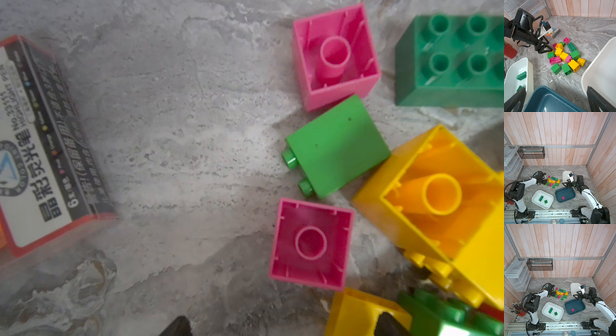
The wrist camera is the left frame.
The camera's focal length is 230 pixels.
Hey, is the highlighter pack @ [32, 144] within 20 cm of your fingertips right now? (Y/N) Y.
